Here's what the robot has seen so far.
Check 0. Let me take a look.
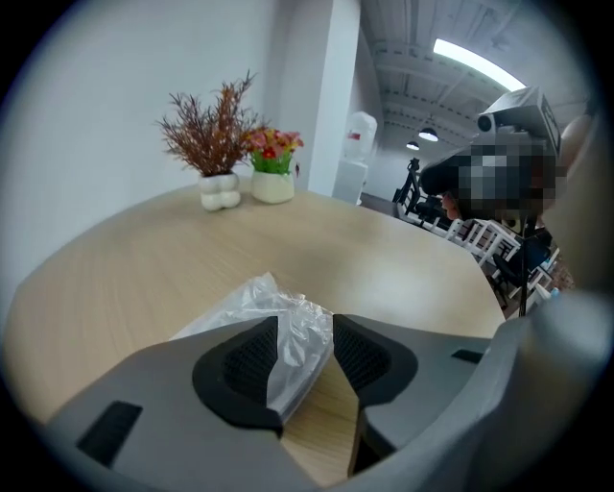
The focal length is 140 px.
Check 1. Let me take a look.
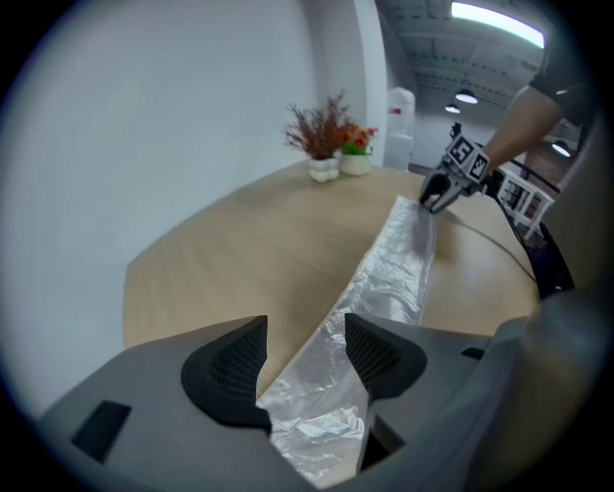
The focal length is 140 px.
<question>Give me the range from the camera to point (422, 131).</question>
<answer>253.5 centimeters.</answer>
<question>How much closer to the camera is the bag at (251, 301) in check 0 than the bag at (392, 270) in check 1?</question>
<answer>6.2 centimeters.</answer>
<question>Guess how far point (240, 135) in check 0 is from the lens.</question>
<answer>24.2 centimeters.</answer>
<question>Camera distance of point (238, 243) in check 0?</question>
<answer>22.7 centimeters.</answer>
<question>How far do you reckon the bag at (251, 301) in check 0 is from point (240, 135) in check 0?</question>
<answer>31.1 centimeters.</answer>
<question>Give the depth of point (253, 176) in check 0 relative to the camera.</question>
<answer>35.9 centimeters.</answer>
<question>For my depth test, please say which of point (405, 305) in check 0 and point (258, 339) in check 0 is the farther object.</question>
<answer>Point (405, 305) in check 0.</answer>
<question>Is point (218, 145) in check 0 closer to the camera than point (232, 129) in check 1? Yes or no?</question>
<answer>Yes.</answer>
